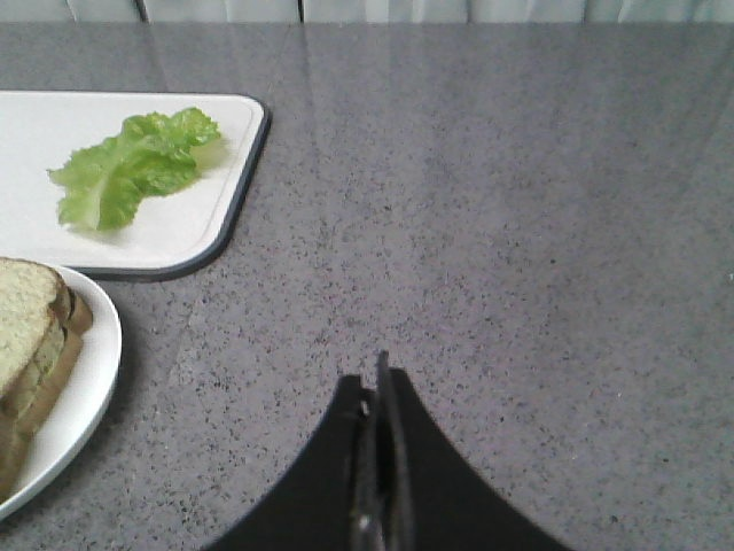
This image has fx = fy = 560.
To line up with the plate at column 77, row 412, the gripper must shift left.
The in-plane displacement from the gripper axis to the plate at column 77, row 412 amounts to 16 centimeters to the left and 11 centimeters down.
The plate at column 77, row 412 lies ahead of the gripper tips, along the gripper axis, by 16 centimeters.
